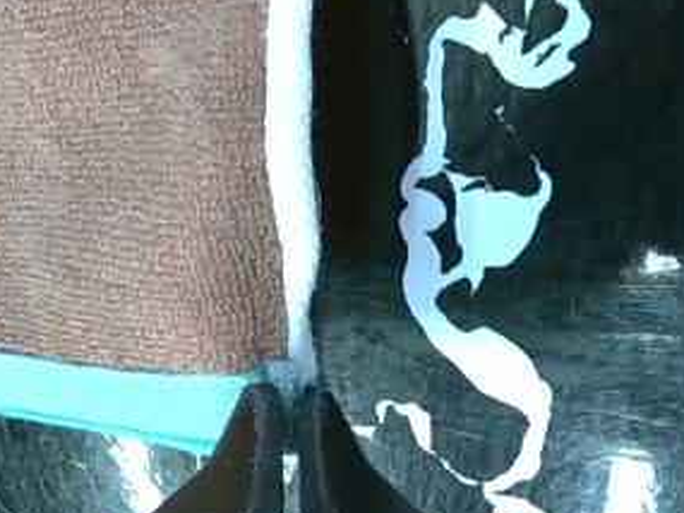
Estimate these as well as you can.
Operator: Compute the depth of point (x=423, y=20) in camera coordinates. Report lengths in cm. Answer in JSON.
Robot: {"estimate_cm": 13.6}
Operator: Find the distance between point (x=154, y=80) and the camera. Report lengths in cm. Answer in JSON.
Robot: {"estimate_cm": 14.9}
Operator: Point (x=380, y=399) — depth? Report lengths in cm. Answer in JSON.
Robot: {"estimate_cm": 17.3}
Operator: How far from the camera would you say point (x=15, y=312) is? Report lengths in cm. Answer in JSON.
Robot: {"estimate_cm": 18.3}
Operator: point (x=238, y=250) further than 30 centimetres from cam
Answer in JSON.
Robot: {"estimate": false}
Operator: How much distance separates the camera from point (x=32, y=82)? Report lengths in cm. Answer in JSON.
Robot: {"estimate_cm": 15.6}
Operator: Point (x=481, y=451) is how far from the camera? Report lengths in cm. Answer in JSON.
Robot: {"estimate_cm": 17.2}
